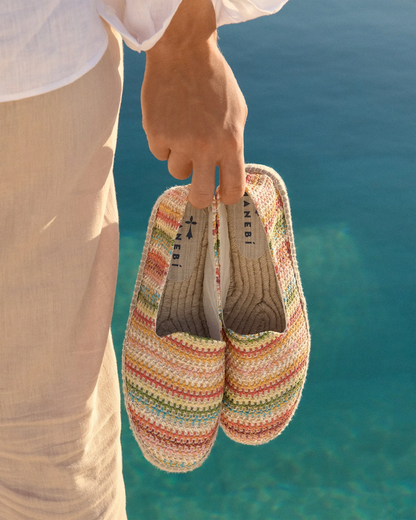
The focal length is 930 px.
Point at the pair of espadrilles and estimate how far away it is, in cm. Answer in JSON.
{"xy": [216, 324], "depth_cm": 89.4}
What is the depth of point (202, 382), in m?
0.863
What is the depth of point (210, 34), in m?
0.730
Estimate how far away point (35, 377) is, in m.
0.797
